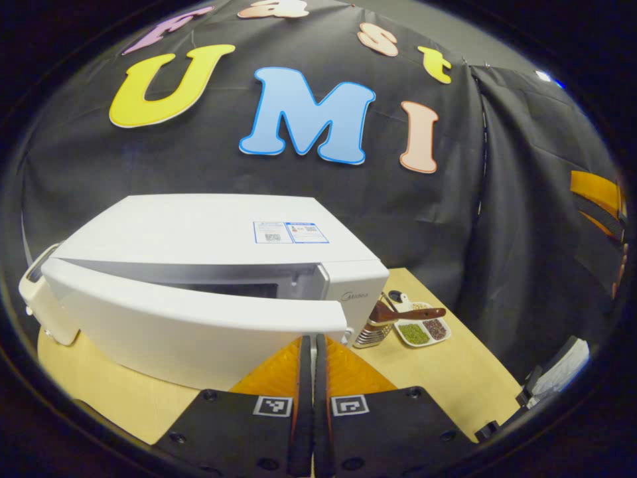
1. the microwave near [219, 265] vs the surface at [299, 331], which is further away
the microwave near [219, 265]
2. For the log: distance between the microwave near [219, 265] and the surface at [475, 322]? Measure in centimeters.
approximately 97.4cm
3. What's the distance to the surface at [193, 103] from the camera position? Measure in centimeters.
approximately 34.5cm
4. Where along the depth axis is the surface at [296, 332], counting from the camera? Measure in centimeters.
approximately 13.3cm
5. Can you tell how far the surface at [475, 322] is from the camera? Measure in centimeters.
approximately 65.5cm
